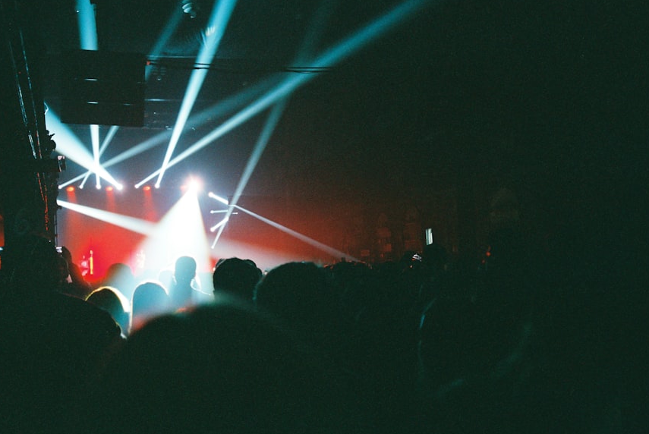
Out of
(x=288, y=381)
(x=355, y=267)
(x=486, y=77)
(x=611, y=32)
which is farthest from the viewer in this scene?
(x=486, y=77)

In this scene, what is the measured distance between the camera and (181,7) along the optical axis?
10.7 meters

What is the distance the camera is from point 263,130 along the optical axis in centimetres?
1955

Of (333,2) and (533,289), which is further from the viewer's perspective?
(333,2)

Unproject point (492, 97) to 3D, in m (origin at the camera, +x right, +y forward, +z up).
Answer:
(3.13, 10.20, 2.23)

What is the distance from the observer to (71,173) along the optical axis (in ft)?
71.4

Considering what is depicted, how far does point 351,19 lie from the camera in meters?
11.0

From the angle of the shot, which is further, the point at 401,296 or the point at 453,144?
the point at 453,144

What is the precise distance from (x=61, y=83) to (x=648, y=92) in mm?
8242

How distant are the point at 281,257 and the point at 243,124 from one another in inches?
272

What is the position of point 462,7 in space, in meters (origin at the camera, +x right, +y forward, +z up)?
(2.46, 9.77, 3.72)

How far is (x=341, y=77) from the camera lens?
13823mm

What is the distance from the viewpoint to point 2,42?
6.06 m

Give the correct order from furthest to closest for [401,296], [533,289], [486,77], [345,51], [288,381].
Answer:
1. [345,51]
2. [486,77]
3. [401,296]
4. [533,289]
5. [288,381]

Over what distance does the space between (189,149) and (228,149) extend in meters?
1.51

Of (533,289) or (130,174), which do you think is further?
(130,174)

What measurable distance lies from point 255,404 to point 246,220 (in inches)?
904

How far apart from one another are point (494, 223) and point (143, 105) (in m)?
6.55

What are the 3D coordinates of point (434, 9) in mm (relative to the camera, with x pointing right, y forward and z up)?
(2016, 10053, 3796)

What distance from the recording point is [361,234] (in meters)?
17.4

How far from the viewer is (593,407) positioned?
12.6 ft

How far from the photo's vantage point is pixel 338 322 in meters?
2.01

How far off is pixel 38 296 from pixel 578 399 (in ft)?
11.3
